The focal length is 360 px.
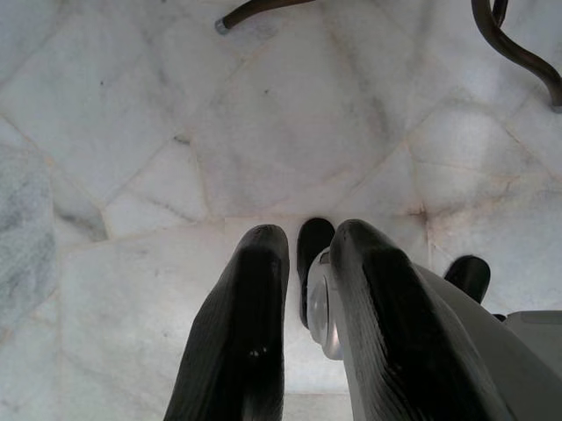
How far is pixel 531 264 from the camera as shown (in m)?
0.628

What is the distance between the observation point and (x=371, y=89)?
2.154ft

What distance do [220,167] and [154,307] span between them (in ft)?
0.937

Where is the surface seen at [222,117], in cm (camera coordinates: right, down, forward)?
(-11.5, -17.0, 66.5)

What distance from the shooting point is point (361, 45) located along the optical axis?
0.660m

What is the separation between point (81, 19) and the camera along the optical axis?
0.685 meters

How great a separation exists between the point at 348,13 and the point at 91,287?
2.301ft

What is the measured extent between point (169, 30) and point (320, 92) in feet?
1.024

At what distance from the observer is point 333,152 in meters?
0.655

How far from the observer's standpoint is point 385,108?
65.4cm

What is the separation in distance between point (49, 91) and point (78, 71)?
0.226ft

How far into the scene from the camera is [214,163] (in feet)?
2.174

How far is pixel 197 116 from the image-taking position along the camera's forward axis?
667mm

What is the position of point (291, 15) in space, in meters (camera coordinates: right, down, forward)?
(0.013, -0.364, 0.665)

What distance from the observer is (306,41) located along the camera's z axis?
663 mm

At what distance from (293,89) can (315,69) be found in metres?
0.055

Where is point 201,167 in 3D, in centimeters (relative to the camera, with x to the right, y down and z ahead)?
(-15.4, -7.8, 66.3)
